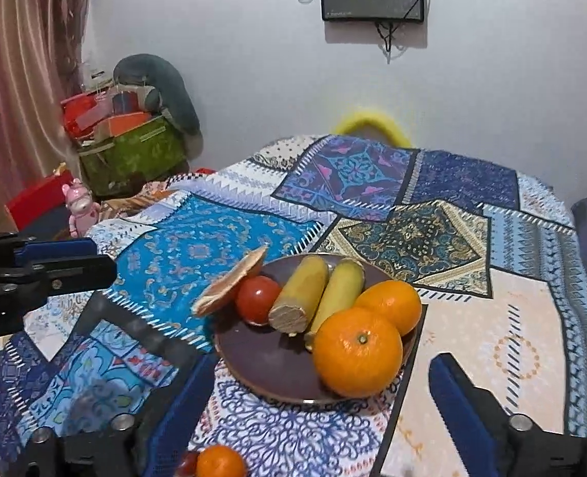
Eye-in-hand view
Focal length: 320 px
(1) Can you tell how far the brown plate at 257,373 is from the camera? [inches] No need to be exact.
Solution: 10in
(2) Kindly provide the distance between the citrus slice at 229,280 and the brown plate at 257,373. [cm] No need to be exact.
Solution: 9cm
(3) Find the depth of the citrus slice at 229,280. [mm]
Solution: 304mm
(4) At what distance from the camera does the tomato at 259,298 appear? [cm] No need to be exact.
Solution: 29cm
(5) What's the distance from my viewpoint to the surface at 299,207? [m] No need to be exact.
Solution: 0.51m
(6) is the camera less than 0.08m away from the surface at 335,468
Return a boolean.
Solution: false
